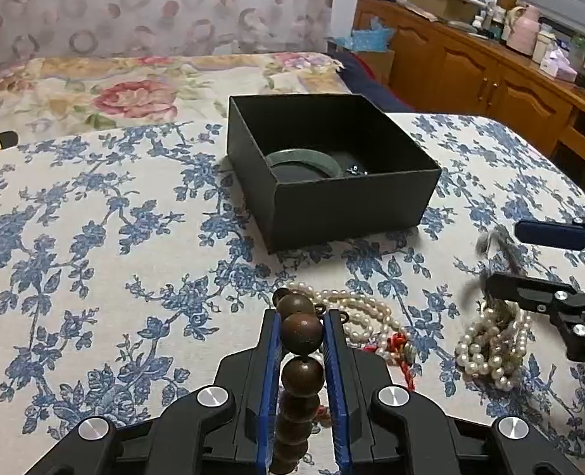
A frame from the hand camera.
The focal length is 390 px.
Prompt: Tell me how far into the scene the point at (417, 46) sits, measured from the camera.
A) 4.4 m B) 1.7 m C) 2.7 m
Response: B) 1.7 m

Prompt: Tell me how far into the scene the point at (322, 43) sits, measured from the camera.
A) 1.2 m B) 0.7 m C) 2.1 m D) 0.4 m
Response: C) 2.1 m

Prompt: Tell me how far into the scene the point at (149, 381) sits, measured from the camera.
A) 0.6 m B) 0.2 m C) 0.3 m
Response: B) 0.2 m

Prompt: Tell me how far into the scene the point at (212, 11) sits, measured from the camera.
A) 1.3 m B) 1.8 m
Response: B) 1.8 m

